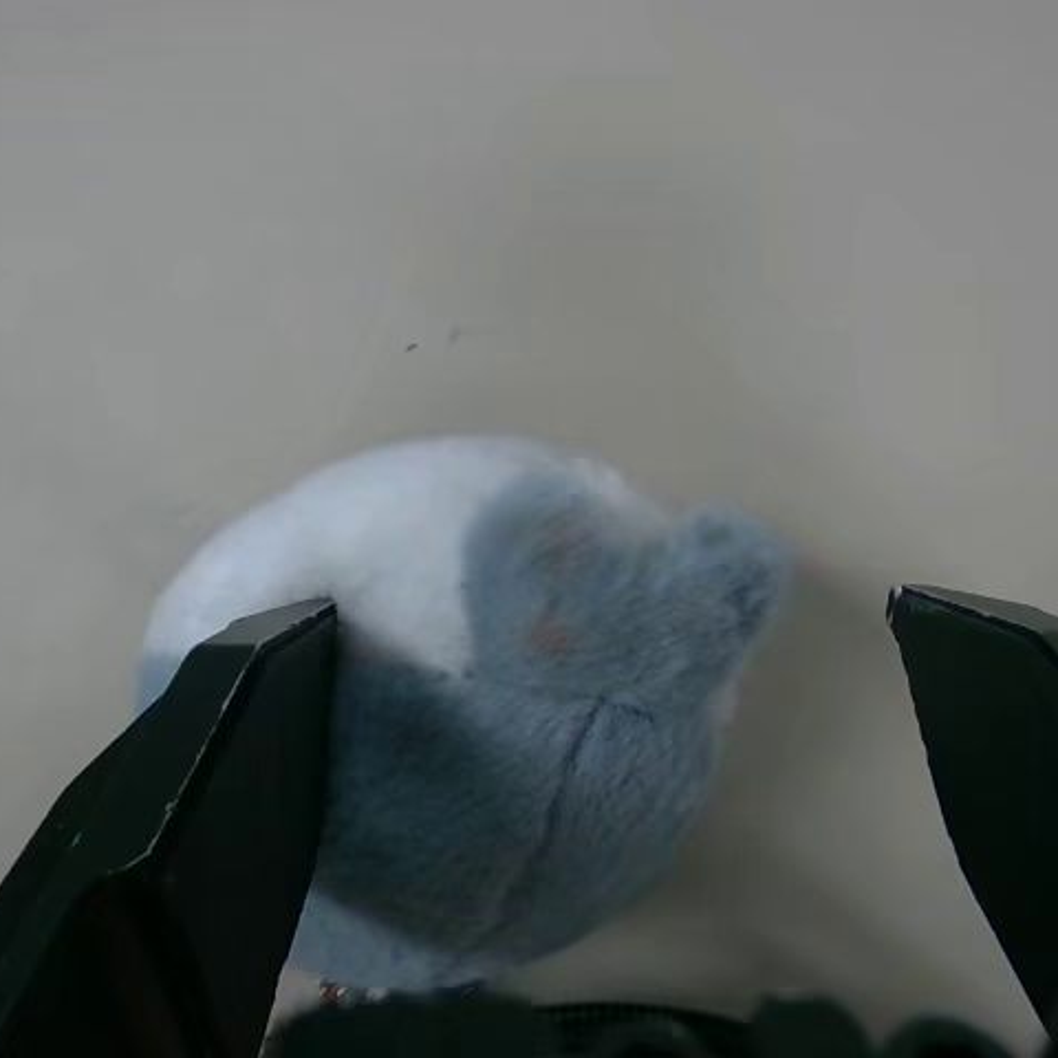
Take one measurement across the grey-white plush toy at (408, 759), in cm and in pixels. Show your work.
Real size ≈ 6.2 cm
Opposite edges: (327, 978), (527, 441)
Size in pixels = √((527 - 327)² + (978 - 441)²) = 573 px
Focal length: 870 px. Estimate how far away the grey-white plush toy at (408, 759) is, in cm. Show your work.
Distance from the camera = focal length · real size / size in pixels = 870 · 6.2 / 573 = 9.4 cm
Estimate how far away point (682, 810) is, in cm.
9.3
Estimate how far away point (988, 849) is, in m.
0.082
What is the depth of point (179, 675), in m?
0.073
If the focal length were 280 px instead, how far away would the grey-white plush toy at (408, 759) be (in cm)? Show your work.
Distance from the camera = focal length · real size / size in pixels = 280 · 6.2 / 573 = 3.0 cm
